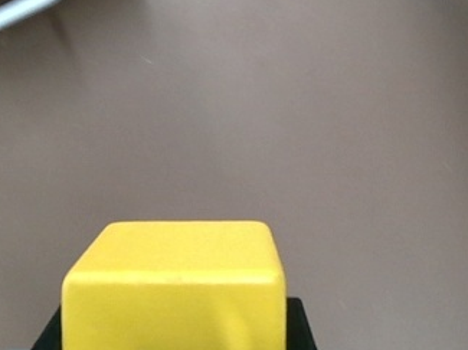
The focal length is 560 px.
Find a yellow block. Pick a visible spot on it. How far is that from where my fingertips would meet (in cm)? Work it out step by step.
Where the fingertips would meet: at (187, 327), depth ≈ 16.4 cm
Yellow block: at (173, 310), depth ≈ 12.6 cm
Ahead = object depth - fingertip depth = 12.6 - 16.4 = -3.8 cm
Right of the fingertips ≈ -0.1 cm
Down from the fingertips ≈ -1.8 cm
Distance = √(ahead² + right² + down²) = √((-3.8)² + (-0.1)² + (-1.8)²) = 4.2 cm
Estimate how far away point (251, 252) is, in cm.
14.1
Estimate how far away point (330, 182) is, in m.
0.598
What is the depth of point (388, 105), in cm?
60.2
